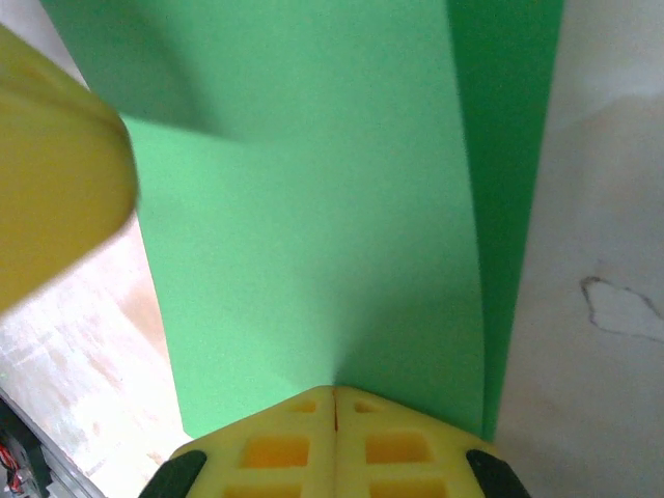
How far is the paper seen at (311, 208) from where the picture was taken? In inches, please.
3.1 in
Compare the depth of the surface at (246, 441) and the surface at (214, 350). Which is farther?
the surface at (214, 350)
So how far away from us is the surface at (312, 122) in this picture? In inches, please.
2.9 in
